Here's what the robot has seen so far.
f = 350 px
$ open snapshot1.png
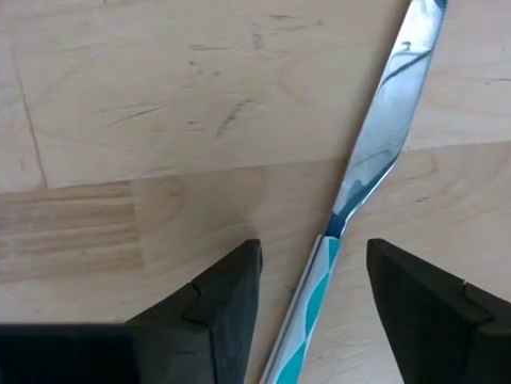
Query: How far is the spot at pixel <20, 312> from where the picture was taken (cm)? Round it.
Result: 11 cm
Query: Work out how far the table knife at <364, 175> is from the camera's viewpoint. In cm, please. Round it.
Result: 11 cm
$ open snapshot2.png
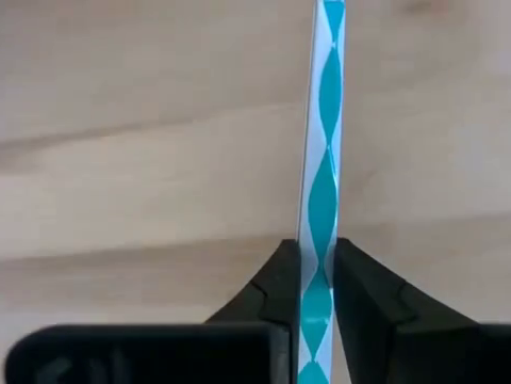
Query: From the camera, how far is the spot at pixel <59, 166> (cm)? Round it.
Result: 14 cm
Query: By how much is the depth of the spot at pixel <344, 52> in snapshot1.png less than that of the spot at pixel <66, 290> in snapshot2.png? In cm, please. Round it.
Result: 5 cm
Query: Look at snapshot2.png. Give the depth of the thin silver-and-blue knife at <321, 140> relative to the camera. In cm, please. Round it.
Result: 10 cm
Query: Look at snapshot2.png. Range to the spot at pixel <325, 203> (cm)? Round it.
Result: 10 cm
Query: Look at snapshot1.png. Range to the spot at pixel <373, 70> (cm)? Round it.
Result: 10 cm
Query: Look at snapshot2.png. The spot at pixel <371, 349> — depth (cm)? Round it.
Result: 7 cm
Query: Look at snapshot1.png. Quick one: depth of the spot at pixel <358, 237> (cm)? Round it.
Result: 12 cm
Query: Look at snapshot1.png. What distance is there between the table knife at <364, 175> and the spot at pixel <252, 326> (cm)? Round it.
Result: 6 cm
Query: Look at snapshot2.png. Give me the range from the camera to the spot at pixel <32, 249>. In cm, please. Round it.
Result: 15 cm
